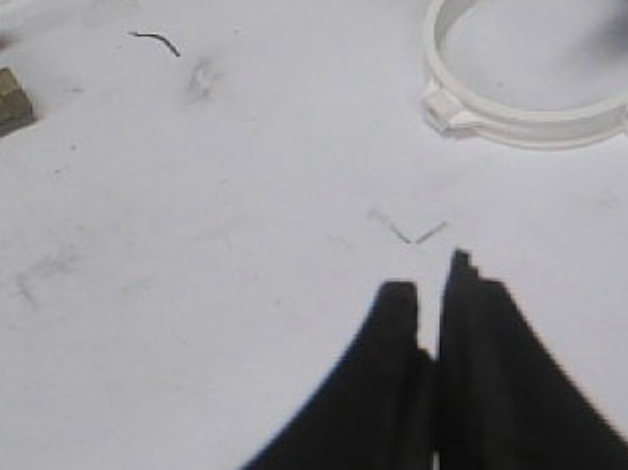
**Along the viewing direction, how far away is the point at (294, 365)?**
About 406 mm.

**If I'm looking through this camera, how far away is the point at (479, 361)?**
100 mm.

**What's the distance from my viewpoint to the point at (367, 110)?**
Approximately 480 mm.

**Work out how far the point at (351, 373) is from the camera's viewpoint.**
Approximately 102 mm.

